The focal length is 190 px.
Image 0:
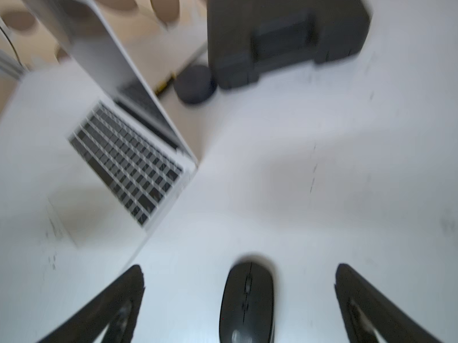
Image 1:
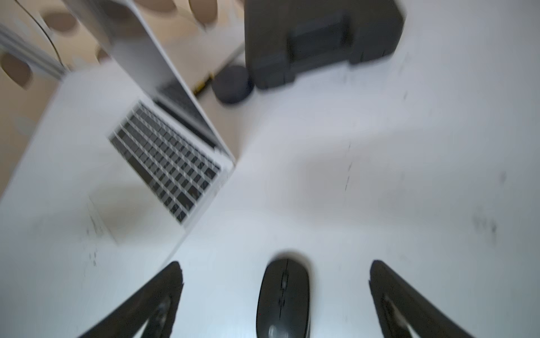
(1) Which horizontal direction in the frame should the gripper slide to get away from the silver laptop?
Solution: Right.
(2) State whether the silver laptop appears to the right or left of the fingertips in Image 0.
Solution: Left.
